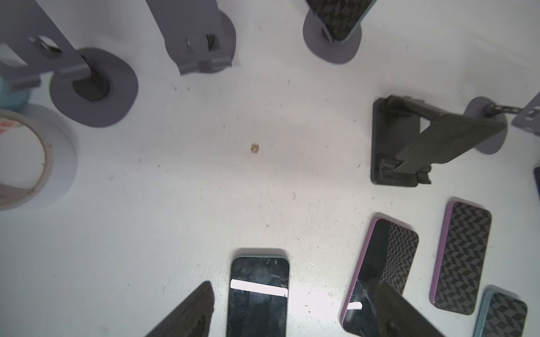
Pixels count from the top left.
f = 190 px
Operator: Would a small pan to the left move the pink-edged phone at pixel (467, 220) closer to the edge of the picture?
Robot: yes
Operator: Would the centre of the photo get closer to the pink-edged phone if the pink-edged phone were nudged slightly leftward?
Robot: yes
